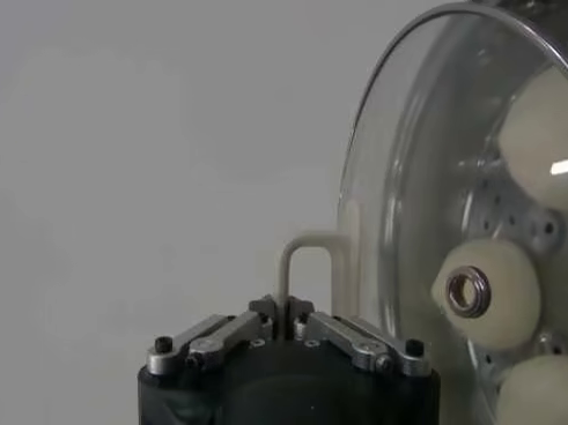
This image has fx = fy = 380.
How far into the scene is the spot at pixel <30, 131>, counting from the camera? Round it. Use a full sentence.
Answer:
The distance from the camera to the spot at pixel <30, 131> is 50 cm.
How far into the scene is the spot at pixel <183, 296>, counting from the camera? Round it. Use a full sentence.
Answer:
The distance from the camera to the spot at pixel <183, 296> is 52 cm.
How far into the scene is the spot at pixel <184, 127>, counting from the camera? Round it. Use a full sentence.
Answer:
The distance from the camera to the spot at pixel <184, 127> is 53 cm.
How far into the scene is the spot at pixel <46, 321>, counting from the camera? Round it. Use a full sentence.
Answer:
The distance from the camera to the spot at pixel <46, 321> is 50 cm.
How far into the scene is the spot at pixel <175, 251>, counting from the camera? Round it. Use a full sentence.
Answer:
The distance from the camera to the spot at pixel <175, 251> is 52 cm.
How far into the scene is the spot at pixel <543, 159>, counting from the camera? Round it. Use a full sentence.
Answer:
The distance from the camera to the spot at pixel <543, 159> is 19 cm.
